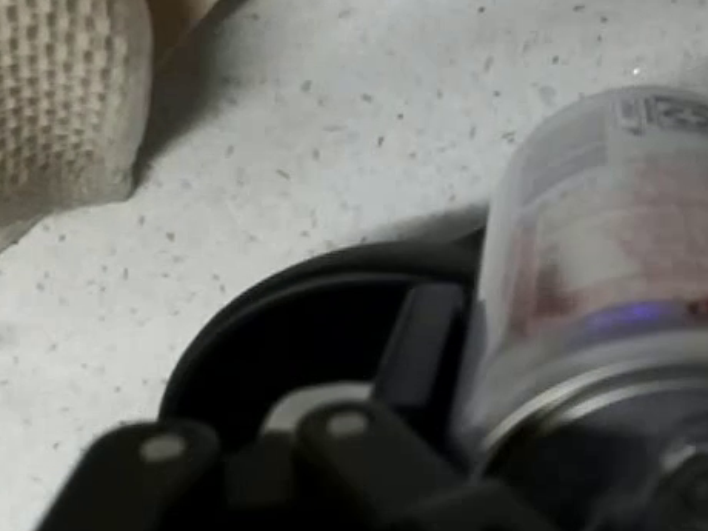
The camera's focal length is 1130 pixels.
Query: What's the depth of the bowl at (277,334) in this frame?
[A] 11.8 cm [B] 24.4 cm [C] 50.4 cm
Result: [B]
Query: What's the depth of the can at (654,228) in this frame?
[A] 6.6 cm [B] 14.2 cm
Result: [B]
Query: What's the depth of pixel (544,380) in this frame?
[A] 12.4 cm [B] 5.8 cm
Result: [A]
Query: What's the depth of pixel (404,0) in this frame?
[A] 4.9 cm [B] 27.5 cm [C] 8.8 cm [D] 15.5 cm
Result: [B]
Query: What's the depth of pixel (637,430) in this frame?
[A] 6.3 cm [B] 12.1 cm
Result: [B]
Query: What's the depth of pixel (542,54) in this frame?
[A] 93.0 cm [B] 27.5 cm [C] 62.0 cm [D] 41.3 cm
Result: [B]
